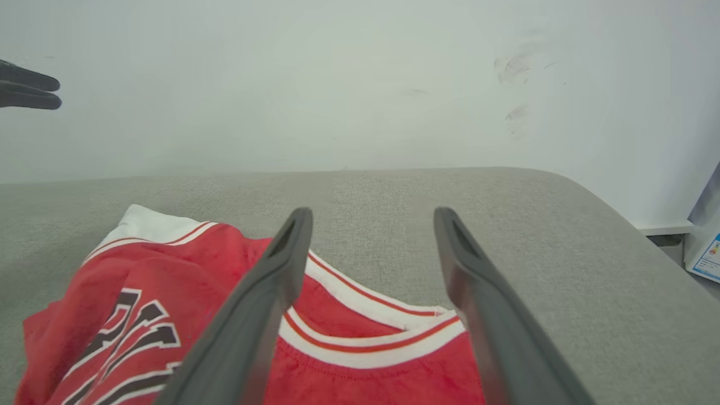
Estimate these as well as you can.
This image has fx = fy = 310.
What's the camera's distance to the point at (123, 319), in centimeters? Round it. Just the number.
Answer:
16
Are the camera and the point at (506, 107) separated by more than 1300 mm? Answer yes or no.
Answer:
No.
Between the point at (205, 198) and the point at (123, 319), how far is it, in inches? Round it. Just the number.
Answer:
9
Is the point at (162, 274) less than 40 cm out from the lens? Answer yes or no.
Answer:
Yes.
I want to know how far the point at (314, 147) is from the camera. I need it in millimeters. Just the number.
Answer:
625
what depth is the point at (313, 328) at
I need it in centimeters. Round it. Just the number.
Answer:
21
